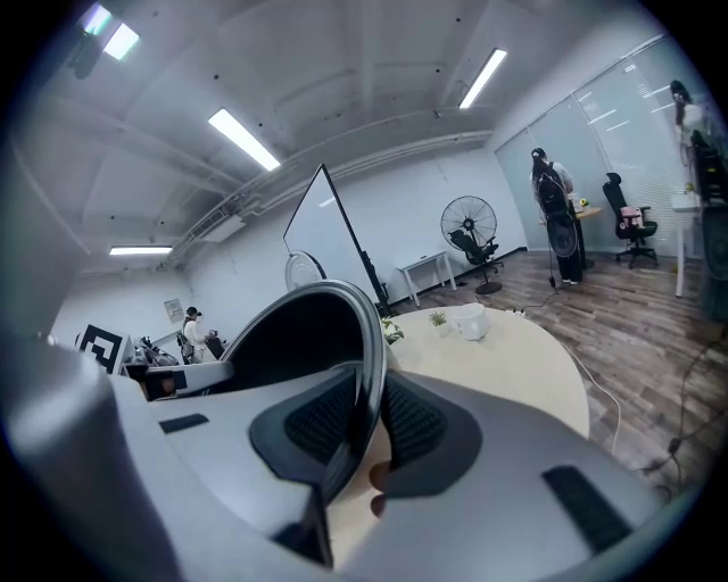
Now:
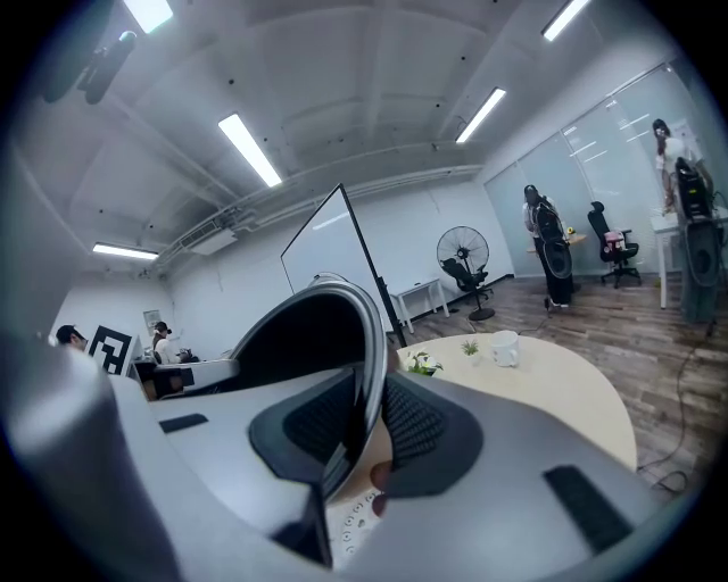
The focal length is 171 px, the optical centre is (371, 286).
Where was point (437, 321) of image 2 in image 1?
[444, 294]
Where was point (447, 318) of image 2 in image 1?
[454, 292]
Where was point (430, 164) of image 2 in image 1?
[435, 132]
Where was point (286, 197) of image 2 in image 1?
[288, 178]
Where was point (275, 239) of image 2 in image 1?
[283, 220]
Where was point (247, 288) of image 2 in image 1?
[259, 269]
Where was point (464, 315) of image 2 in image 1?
[471, 289]
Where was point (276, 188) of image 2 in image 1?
[277, 170]
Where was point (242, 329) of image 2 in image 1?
[258, 308]
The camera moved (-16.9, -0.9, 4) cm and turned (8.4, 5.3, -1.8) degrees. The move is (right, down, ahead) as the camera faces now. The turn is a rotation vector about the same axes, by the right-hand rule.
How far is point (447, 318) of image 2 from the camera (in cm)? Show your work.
Match in image 1: (454, 292)
Lens distortion: small
With the camera's turn undone = (454, 292) rotated by (-8.4, -5.3, 1.8) degrees = (436, 319)
Shift in x = 436 − 447 = -11 px
Pixels from centre = 436 − 371 = 65 px
Depth = (focal length × move right − pixels from centre × move ahead) / shift = (171 × (-16.9) − 65 × 4) / (-11) = (-2889.9 − 260) / (-11) = -3149.9 / (-11) = 286.4 cm
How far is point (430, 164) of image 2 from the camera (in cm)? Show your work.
Match in image 1: (435, 132)
Lens distortion: too large to triangulate
Depth by eye ≈ 321.2 cm
